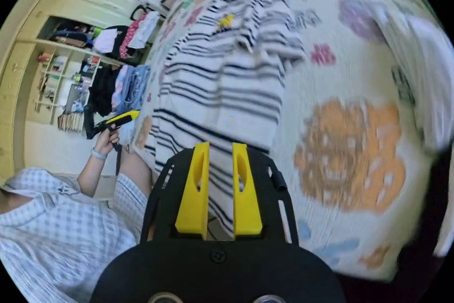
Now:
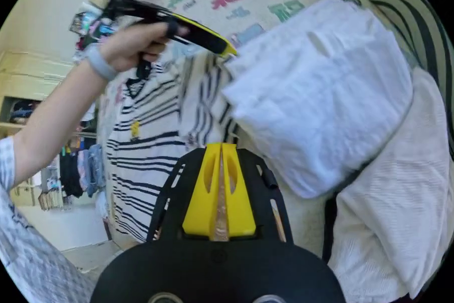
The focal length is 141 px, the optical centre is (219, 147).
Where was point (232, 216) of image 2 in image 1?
moved
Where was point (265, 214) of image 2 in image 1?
on the gripper
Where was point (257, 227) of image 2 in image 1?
on the gripper
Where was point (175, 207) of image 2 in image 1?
on the gripper
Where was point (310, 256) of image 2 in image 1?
on the gripper
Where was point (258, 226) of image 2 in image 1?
on the gripper
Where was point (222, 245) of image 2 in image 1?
on the gripper
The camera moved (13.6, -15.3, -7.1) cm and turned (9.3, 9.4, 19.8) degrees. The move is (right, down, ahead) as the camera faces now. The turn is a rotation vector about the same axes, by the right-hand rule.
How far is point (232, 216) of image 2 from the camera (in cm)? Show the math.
Same point in image 1: it moved, so can't triangulate
Estimated depth: about 6.4 cm
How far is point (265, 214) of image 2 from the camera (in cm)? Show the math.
Same point in image 1: it moves with the camera, so can't triangulate
Estimated depth: about 6.4 cm
